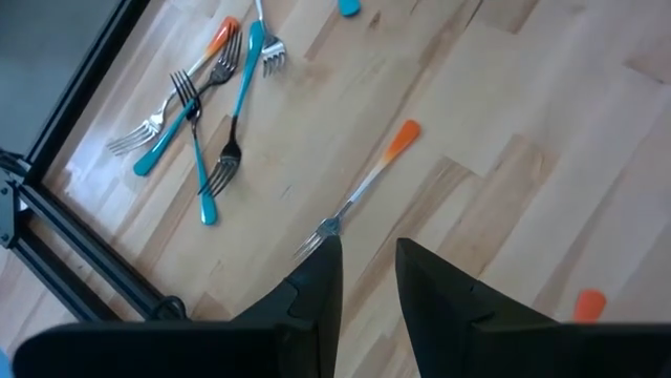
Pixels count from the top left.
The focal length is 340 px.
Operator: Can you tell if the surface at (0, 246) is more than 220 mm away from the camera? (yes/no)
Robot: yes
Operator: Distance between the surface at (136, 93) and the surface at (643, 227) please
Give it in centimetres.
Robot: 53.1 cm
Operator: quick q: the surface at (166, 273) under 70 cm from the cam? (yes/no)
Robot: yes
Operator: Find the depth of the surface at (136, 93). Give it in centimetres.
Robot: 41.1 cm
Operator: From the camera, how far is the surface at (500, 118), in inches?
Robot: 12.0 in
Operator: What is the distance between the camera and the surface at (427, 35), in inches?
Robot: 13.0 in
